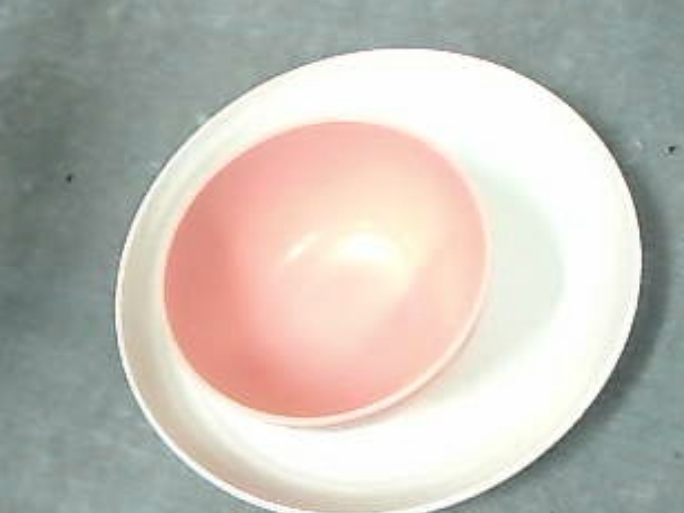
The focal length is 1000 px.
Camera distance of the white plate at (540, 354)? 37.2 cm
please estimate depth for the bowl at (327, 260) 41.5 cm
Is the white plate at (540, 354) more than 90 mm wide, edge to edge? yes
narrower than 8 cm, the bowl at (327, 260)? no
